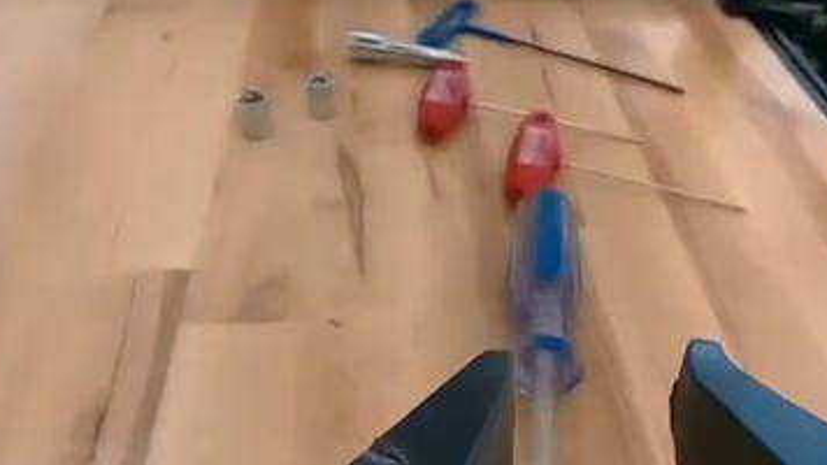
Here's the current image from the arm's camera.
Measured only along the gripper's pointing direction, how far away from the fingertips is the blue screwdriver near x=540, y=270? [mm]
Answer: Roughly 184 mm.
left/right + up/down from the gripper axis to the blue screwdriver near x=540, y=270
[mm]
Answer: 5 mm to the left, 52 mm down.
